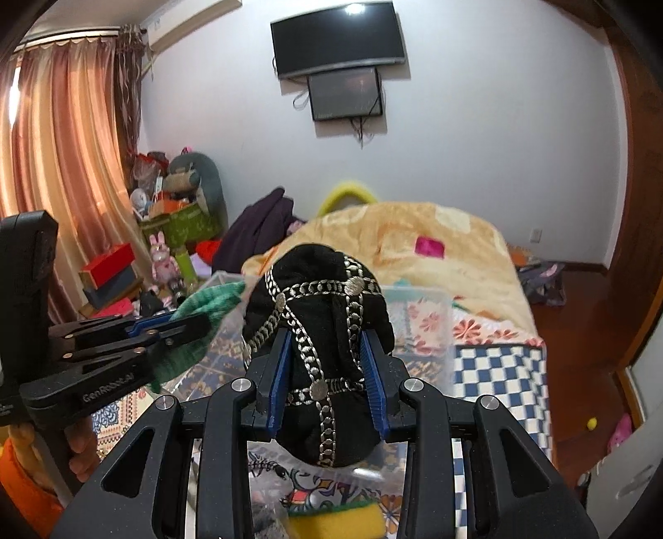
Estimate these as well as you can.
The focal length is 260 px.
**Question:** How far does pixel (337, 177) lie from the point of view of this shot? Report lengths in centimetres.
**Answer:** 147.6

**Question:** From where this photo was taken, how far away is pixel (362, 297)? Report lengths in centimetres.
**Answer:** 11.5

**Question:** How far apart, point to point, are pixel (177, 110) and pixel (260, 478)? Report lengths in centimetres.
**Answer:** 219.0

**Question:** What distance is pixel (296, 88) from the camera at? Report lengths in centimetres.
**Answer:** 122.9

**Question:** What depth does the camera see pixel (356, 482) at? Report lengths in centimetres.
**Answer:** 14.3

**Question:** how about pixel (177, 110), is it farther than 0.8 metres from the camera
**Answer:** Yep

